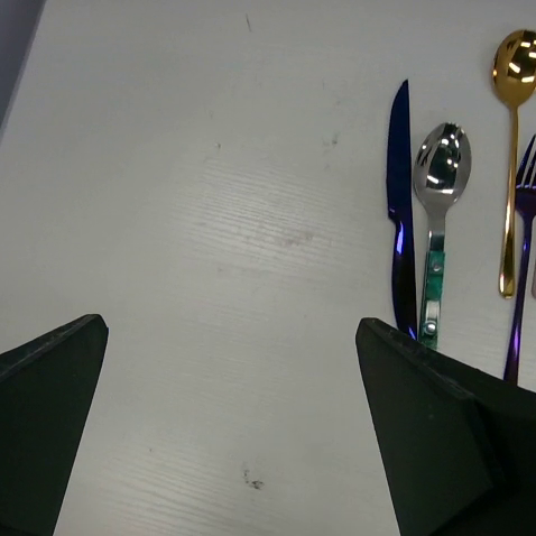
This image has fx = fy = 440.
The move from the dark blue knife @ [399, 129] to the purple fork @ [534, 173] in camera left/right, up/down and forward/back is 99 mm right, 38 mm down and 16 mm back.
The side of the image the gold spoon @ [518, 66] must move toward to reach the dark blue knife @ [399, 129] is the left.
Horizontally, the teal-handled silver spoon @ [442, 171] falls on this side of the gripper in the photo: right
